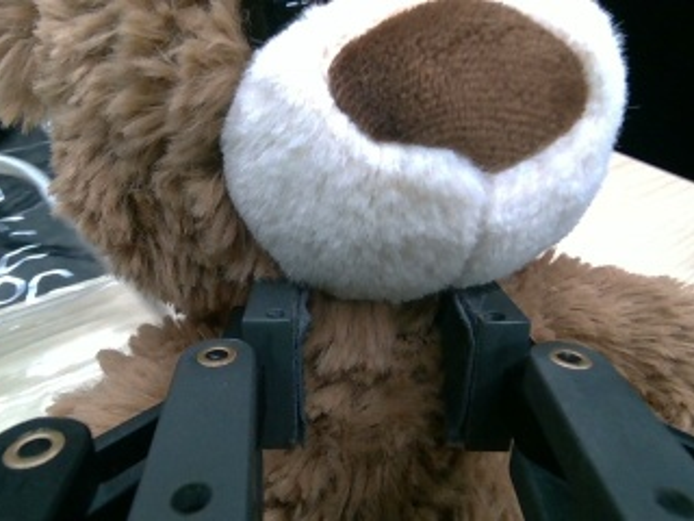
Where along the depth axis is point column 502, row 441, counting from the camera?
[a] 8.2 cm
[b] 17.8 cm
a
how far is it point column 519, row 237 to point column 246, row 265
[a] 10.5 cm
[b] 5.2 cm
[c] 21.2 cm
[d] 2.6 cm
b
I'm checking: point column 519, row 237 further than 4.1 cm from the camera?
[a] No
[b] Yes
b
